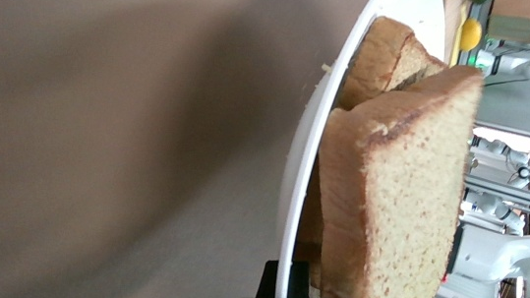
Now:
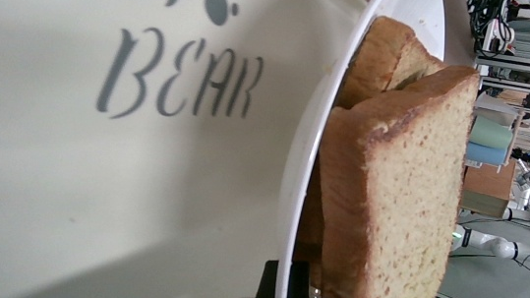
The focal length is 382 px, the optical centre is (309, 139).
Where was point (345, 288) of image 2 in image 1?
moved
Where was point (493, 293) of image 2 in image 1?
[523, 115]
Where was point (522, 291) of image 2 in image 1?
out of view
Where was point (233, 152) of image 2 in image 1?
out of view
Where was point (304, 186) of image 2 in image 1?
moved
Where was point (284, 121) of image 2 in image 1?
out of view
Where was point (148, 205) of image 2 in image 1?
out of view
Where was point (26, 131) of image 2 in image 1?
out of view
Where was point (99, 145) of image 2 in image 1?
out of view
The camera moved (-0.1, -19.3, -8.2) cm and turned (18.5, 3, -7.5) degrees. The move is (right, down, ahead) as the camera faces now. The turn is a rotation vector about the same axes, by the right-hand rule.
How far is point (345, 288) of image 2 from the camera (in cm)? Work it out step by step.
Same point in image 1: it moved, so can't triangulate
Estimated depth ~ 14.0 cm
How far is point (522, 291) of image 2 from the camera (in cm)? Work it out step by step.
Same point in image 1: out of view, so can't triangulate
Estimated depth ~ 229.9 cm
